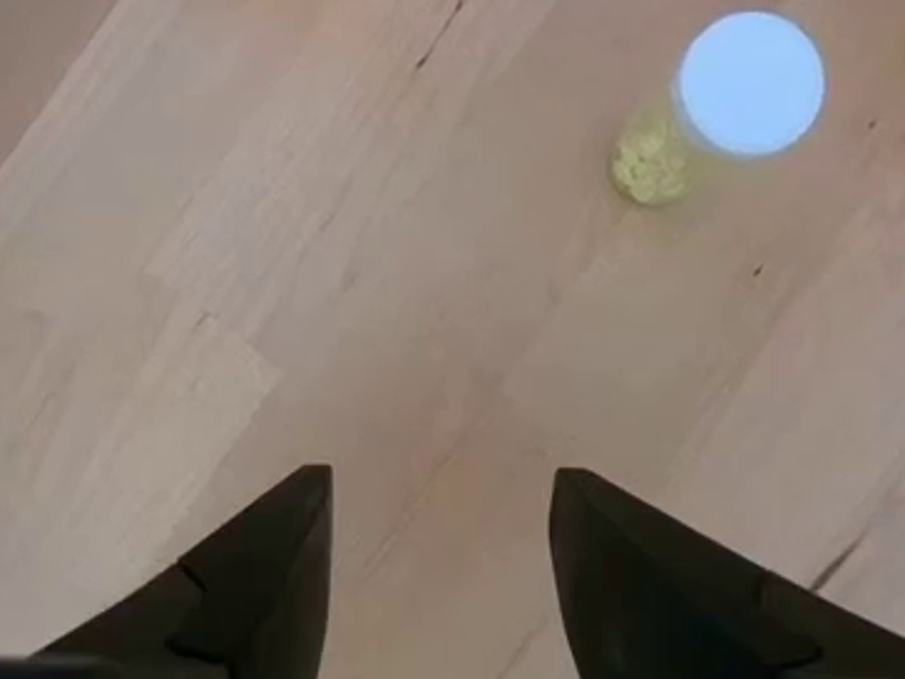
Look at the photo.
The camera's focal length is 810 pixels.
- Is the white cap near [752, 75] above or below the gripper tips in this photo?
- above
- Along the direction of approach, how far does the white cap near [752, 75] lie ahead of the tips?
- about 0.061 metres
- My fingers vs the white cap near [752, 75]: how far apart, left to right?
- right by 0.060 metres
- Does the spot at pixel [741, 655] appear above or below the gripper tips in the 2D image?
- below
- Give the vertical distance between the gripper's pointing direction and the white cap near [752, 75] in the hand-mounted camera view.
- up by 0.056 metres
